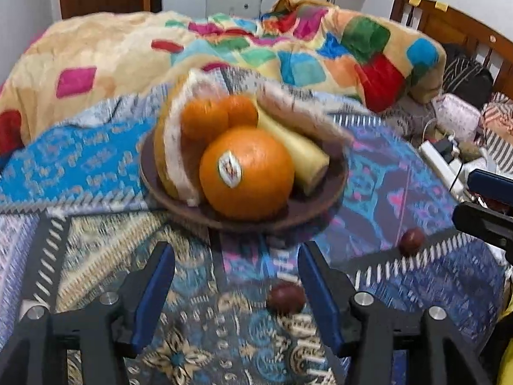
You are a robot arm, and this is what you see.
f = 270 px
Estimate the width of the big orange seen at <247, 169>: is it below 30 mm? Yes or no?
no
In camera terms, the target is the big orange seen at <247, 169>: what left/right, up/down and forward/back move should the brown plate seen at <302, 207> make to get there? A rough figure will do.
left by 44 mm; up by 28 mm; back by 39 mm
